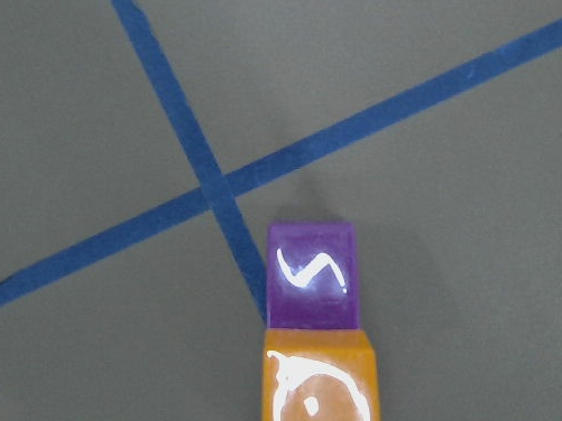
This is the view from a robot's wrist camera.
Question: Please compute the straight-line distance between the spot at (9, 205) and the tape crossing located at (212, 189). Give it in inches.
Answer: Straight line: 3.2in.

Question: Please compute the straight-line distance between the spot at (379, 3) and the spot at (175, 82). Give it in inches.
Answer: Straight line: 3.4in.

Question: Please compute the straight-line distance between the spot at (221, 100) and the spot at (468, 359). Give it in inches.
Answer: Straight line: 5.5in.

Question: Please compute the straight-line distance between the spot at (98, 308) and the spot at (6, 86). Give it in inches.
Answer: Straight line: 3.8in.

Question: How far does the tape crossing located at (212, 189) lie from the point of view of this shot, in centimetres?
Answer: That's 20.4cm.

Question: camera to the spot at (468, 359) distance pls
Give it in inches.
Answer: The depth is 8.1in.

